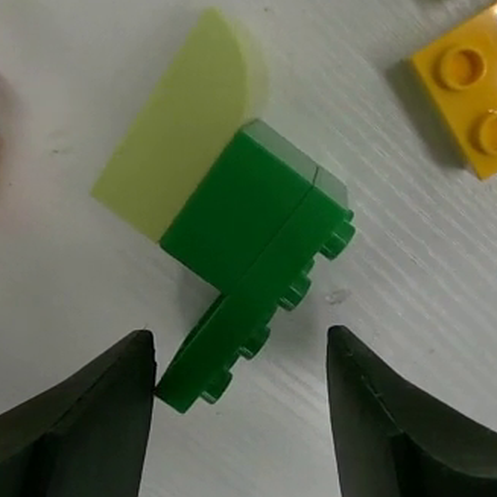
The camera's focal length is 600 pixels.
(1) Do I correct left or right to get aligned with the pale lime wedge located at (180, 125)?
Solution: That's left.
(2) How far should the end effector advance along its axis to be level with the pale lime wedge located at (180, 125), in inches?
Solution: Estimated 1.0in.
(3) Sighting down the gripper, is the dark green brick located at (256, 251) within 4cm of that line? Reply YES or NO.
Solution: YES
